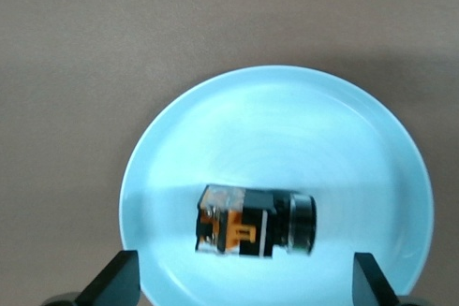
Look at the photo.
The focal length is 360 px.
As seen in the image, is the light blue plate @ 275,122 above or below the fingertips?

Above.

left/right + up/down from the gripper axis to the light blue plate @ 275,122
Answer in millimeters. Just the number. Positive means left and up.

(-14, 65)

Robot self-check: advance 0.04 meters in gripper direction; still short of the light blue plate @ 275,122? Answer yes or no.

Yes.

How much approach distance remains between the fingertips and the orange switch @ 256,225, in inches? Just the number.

1.4

